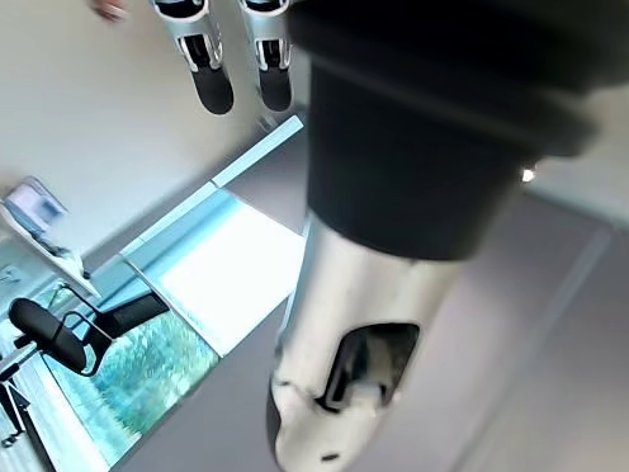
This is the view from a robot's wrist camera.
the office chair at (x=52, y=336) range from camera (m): 1.6
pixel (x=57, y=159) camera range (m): 1.8
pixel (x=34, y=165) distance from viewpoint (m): 1.7
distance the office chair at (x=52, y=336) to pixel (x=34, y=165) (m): 0.8
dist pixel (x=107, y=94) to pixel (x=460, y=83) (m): 2.1
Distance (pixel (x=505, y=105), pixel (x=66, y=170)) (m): 2.2
